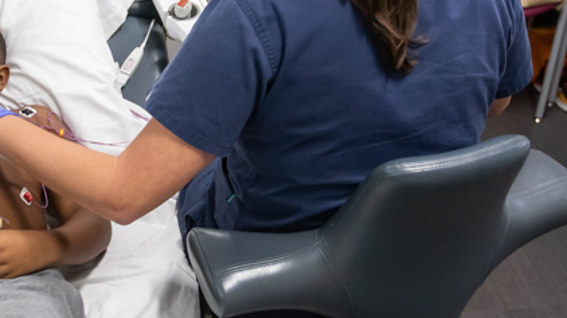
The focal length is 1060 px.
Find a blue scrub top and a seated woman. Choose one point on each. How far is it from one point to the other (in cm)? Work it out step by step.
Blue scrub top: pixel (332, 86), depth ≈ 133.1 cm
Seated woman: pixel (316, 38), depth ≈ 131.8 cm
Offset in the image plane ≈ 6.4 cm
Depth offset = 133.1 − 131.8 = 1.3 cm
Total distance = √(offset in the image plane² + depth offset²) = √(6.4² + 1.3²) = 6.5 cm
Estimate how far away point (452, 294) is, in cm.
141.2
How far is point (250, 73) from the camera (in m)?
1.314
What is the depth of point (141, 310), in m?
1.615
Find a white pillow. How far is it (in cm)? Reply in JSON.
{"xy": [14, 2], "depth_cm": 207.9}
